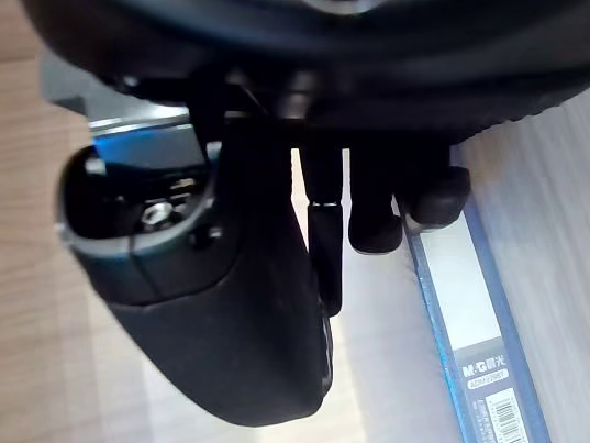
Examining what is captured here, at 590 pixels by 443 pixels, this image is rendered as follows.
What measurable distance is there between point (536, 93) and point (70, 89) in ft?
0.235

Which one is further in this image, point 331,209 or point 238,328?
point 331,209

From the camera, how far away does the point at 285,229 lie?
66mm

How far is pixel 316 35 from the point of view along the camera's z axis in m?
0.040

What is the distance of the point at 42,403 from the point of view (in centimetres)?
26.9

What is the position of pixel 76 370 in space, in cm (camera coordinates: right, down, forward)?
(-17.5, 12.1, 27.6)

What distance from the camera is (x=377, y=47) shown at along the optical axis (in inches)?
1.61

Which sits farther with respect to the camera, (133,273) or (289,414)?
(289,414)

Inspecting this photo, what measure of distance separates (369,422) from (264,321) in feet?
0.903

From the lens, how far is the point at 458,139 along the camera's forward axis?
0.098 meters

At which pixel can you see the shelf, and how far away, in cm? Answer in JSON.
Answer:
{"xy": [31, 351], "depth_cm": 27.9}

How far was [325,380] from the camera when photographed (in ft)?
0.286

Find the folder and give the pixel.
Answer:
(482, 328)

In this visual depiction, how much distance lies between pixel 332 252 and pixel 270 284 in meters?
0.072

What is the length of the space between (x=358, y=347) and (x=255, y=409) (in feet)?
0.756

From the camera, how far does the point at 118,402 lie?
0.268 meters

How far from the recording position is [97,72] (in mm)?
49

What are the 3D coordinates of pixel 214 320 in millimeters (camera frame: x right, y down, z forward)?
(-13, 16, 54)
